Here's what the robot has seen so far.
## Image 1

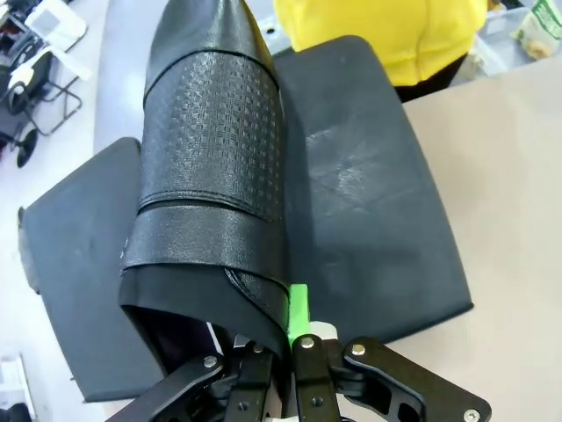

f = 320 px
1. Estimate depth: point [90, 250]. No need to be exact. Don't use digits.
twenty-nine centimetres
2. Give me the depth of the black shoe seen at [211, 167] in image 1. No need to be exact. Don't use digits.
eleven centimetres
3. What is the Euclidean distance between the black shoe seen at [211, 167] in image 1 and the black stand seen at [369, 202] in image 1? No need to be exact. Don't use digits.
sixteen centimetres
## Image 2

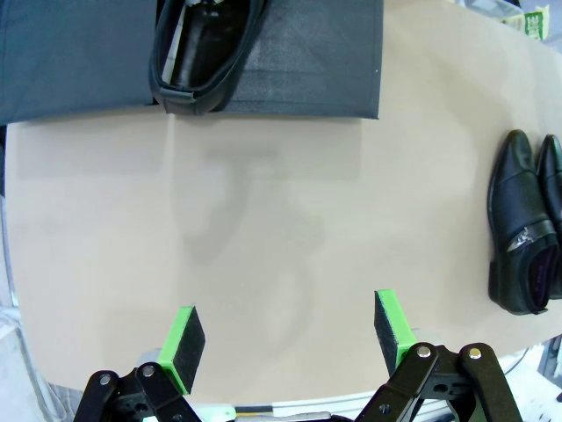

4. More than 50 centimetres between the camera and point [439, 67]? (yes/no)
no
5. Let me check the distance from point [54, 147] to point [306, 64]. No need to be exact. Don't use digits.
thirty-two centimetres
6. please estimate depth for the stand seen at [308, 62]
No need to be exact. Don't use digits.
twenty-nine centimetres
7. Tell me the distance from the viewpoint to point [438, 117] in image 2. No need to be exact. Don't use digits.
thirty-eight centimetres
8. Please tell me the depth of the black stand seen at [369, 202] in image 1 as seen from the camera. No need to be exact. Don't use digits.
twenty-four centimetres
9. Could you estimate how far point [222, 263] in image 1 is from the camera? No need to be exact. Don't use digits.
ten centimetres
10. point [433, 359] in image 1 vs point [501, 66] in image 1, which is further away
point [501, 66] in image 1
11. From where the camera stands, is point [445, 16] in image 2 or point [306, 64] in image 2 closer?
point [306, 64] in image 2
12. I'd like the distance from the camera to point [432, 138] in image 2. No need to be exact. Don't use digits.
thirty-eight centimetres
